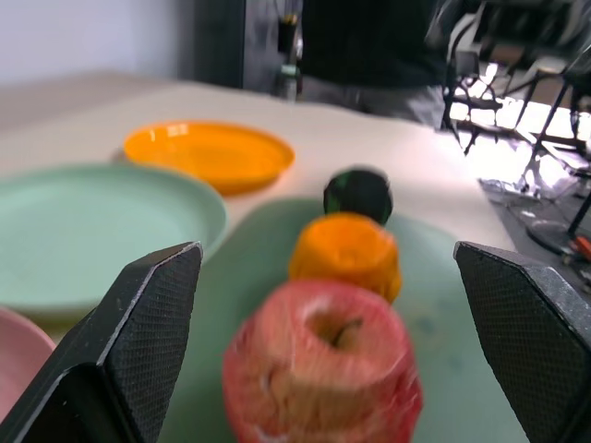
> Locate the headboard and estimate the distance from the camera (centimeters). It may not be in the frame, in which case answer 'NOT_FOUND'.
NOT_FOUND
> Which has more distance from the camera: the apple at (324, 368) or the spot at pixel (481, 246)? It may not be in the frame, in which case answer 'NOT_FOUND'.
apple at (324, 368)
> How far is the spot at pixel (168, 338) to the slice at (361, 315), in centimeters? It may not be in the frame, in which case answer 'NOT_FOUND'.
NOT_FOUND
